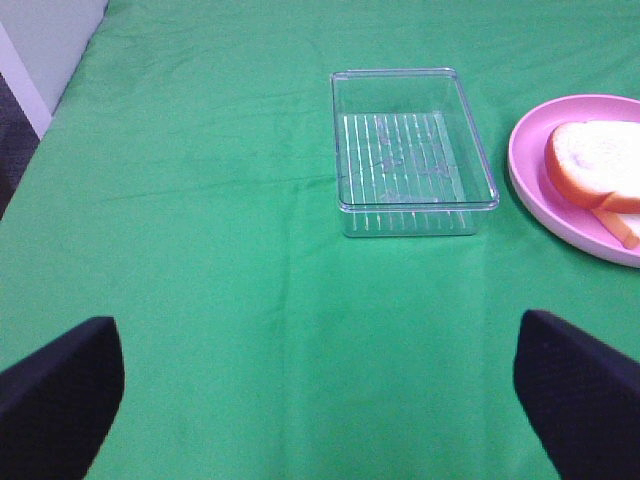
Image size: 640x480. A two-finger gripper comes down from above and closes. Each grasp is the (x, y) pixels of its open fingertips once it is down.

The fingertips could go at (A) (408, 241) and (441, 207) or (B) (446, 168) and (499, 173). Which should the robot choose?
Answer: B

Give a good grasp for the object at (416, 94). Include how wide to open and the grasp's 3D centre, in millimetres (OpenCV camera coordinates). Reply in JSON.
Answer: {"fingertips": [[442, 146], [486, 146]], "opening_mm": 42, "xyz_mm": [144, -70, 486]}

